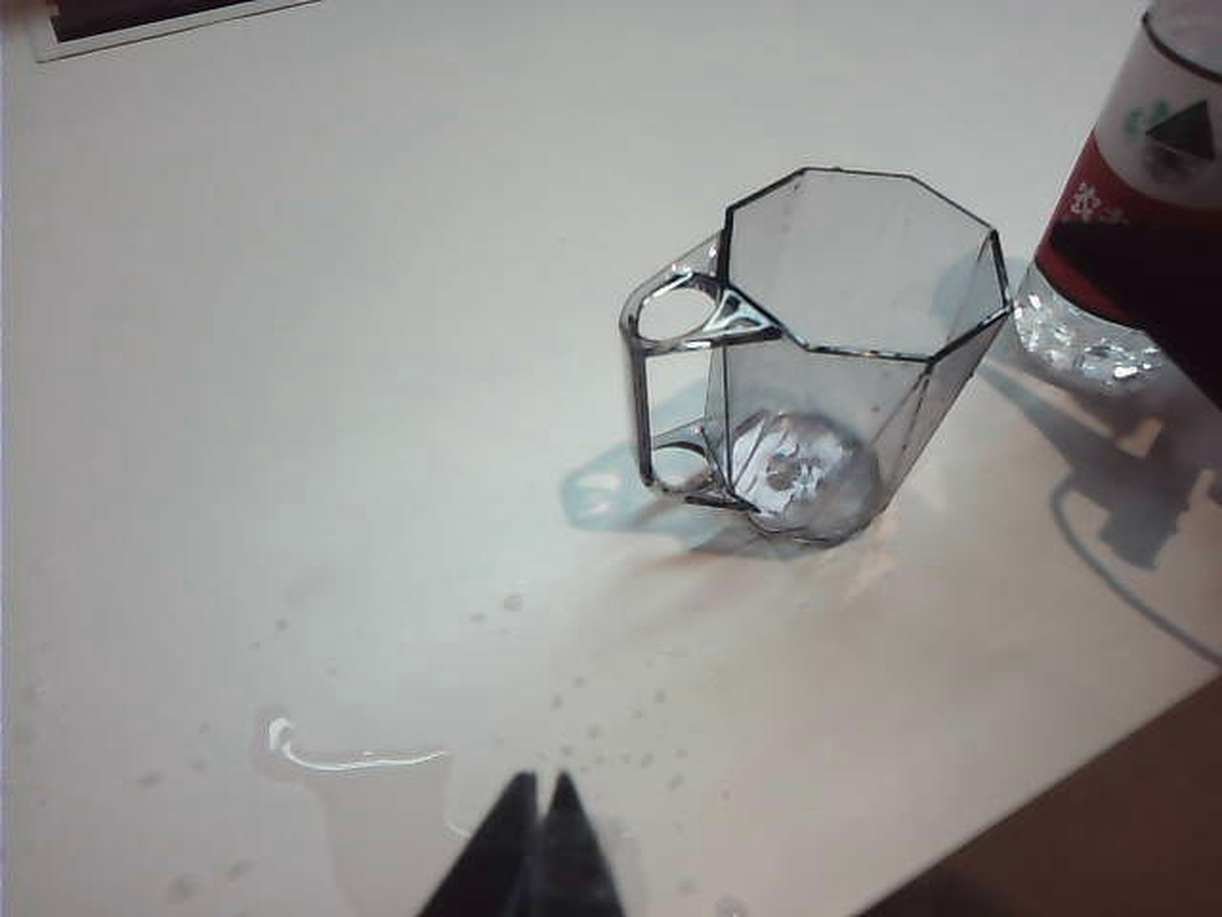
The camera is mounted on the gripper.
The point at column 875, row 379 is 9cm above the tabletop.
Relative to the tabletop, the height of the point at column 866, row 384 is 9cm.
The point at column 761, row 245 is 9cm above the tabletop.
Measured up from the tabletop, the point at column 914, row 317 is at 7cm.
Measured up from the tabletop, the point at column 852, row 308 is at 6cm.
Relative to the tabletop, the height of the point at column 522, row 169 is 0cm.
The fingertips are 16cm off the tabletop.
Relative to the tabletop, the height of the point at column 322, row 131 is 0cm.
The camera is 26cm above the tabletop.
